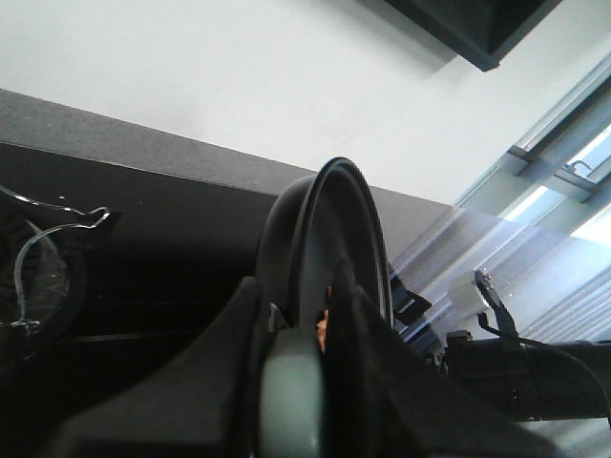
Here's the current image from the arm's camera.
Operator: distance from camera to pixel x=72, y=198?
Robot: Pixel x=72, y=198 has a depth from the camera of 0.473 meters.
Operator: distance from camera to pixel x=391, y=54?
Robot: Pixel x=391, y=54 has a depth from the camera of 0.727 meters.
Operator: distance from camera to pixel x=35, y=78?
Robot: Pixel x=35, y=78 has a depth from the camera of 0.539 meters.
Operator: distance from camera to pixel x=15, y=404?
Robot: Pixel x=15, y=404 has a depth from the camera of 0.313 meters.
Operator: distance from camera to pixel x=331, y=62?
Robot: Pixel x=331, y=62 has a depth from the camera of 0.690 meters.
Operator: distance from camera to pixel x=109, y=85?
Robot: Pixel x=109, y=85 has a depth from the camera of 0.580 meters.
